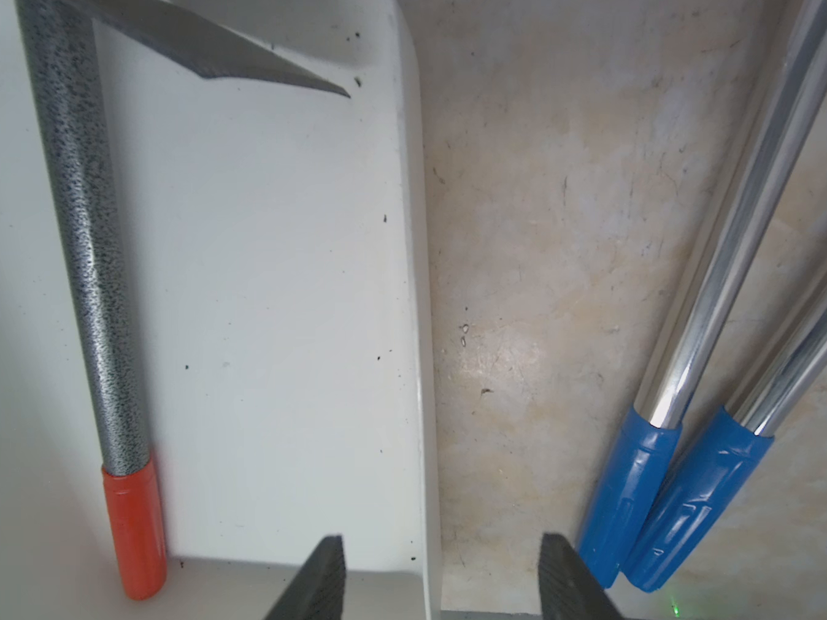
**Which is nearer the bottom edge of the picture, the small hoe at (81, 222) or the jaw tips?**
the jaw tips

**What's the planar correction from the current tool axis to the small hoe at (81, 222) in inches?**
left: 6.1, up: 1.5

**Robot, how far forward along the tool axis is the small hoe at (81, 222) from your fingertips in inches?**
4.1

